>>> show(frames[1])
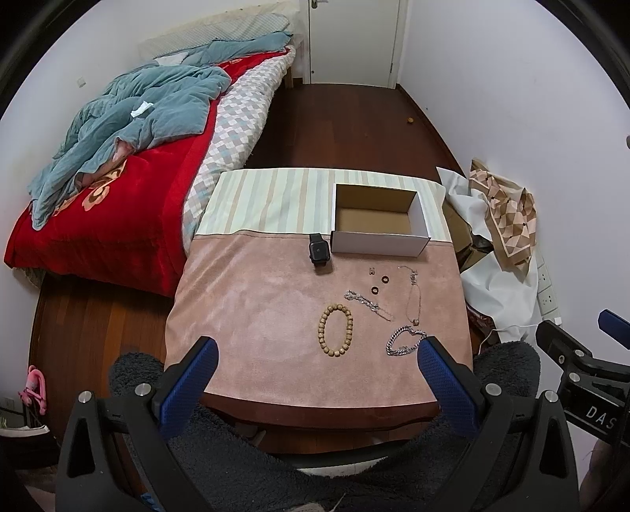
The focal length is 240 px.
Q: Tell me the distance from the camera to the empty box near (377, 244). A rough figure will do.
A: roughly 43 cm
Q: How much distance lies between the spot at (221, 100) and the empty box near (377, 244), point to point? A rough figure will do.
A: roughly 84 cm
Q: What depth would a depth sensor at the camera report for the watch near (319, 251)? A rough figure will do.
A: roughly 41 cm
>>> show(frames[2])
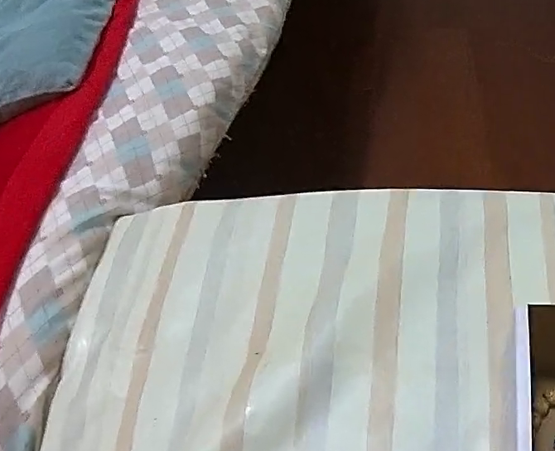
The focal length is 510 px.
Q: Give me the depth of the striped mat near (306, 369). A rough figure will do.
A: roughly 27 cm
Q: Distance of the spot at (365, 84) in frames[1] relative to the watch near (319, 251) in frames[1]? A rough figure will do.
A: roughly 236 cm
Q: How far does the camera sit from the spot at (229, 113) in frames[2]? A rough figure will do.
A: roughly 54 cm
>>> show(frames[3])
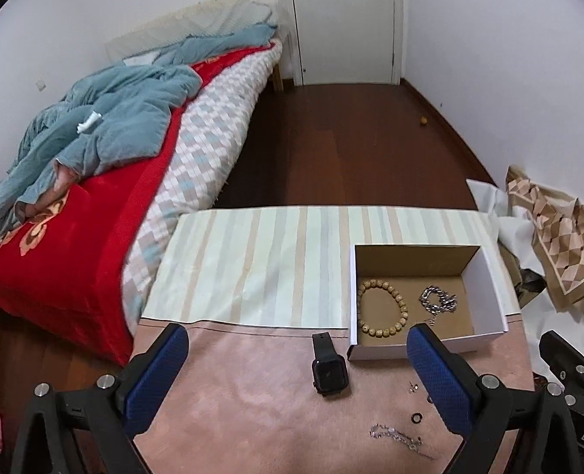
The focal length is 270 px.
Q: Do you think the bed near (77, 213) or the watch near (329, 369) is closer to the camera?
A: the watch
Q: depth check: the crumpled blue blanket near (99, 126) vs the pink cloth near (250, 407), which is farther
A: the crumpled blue blanket
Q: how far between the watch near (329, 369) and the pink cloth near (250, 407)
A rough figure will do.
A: roughly 11 cm
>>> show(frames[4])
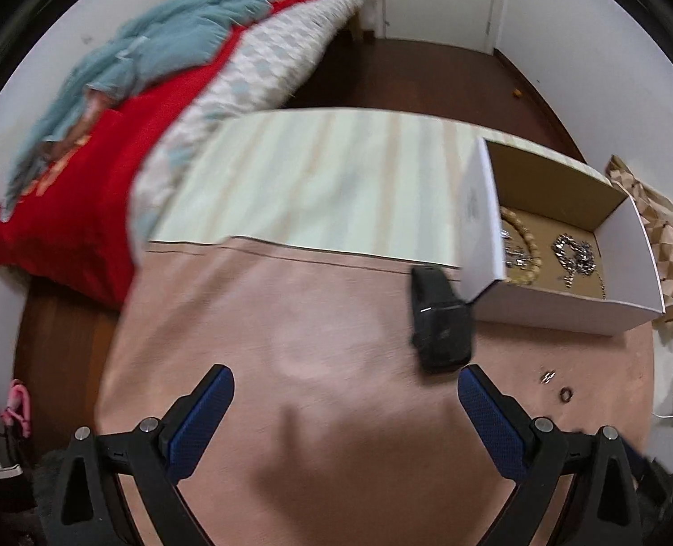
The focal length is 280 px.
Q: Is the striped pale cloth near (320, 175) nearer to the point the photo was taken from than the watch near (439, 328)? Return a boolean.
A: false
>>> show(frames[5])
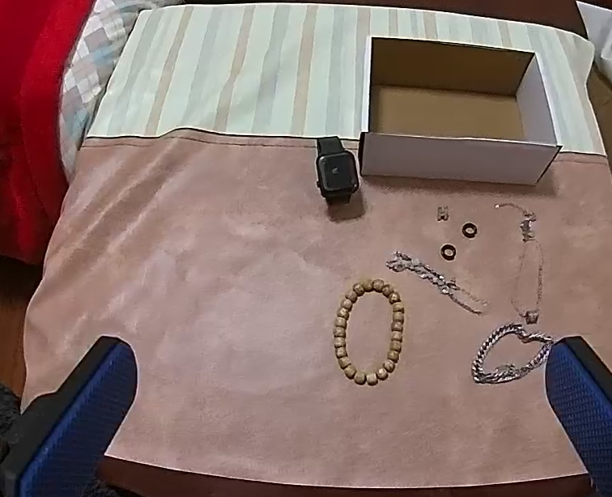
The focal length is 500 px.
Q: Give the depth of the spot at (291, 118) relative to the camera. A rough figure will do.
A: roughly 49 cm
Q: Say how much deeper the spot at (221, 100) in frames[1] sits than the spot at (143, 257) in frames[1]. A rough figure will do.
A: roughly 21 cm
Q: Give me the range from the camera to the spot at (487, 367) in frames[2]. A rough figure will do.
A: roughly 24 cm
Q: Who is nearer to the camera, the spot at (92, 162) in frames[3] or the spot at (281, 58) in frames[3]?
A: the spot at (92, 162) in frames[3]
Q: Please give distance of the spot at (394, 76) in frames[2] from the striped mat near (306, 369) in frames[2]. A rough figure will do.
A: roughly 106 cm
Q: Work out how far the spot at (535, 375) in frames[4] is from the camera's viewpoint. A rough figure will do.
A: roughly 15 cm
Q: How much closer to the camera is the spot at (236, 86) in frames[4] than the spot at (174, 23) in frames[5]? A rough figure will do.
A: 22 cm
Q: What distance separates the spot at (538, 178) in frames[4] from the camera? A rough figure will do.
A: roughly 17 cm
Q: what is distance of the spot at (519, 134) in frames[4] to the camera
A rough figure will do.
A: roughly 90 cm
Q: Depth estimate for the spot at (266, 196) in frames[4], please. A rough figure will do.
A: roughly 24 cm
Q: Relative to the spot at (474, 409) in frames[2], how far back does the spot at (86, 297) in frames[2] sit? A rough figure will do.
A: roughly 13 cm
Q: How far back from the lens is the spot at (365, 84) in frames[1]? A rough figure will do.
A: roughly 186 cm
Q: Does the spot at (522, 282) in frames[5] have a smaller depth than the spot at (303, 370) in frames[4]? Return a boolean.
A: false
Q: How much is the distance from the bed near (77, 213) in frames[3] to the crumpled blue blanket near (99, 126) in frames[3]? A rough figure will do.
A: roughly 27 cm
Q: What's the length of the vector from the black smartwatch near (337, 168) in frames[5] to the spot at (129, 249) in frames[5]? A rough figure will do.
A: roughly 20 cm
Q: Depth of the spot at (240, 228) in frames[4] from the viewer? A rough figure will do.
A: roughly 23 cm
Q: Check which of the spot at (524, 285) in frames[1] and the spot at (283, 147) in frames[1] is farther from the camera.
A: the spot at (283, 147) in frames[1]
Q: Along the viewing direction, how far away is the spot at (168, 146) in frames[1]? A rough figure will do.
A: roughly 58 cm
